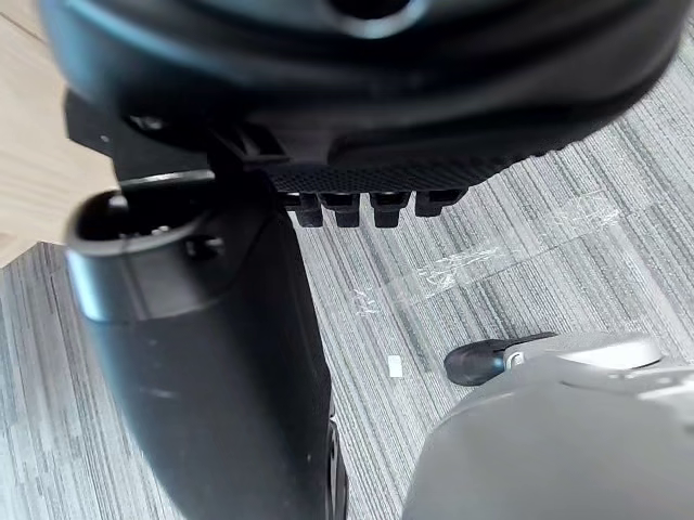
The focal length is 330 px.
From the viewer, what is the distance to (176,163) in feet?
0.159

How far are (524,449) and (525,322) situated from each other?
0.438 metres

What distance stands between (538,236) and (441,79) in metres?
0.602

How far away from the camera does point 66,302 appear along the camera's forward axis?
858mm

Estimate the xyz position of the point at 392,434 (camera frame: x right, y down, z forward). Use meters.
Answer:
(0.066, 0.304, 0.581)

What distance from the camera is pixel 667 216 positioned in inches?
20.34

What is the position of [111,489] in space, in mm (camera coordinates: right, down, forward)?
(-563, 520, 739)

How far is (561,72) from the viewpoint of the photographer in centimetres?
4.5

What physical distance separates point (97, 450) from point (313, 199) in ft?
3.292

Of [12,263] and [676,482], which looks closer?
[676,482]

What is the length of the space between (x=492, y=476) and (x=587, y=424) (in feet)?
0.181

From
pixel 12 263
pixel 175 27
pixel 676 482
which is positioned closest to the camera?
pixel 175 27

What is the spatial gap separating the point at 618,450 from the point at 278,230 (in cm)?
17.4

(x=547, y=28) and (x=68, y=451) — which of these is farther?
(x=68, y=451)

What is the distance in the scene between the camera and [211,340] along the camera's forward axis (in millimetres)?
47

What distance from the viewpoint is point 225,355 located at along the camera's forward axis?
0.160ft

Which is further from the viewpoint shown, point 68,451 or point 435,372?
point 68,451

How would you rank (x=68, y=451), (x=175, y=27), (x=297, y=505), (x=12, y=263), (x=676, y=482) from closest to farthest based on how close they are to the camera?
(x=175, y=27), (x=297, y=505), (x=676, y=482), (x=68, y=451), (x=12, y=263)

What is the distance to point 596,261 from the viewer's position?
0.535 m

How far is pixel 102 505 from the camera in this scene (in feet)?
2.427

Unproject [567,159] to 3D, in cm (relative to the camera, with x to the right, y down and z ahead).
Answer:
(37.2, -18.3, 57.0)

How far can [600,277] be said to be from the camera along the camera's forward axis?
1.738 ft

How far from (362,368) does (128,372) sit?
597 mm
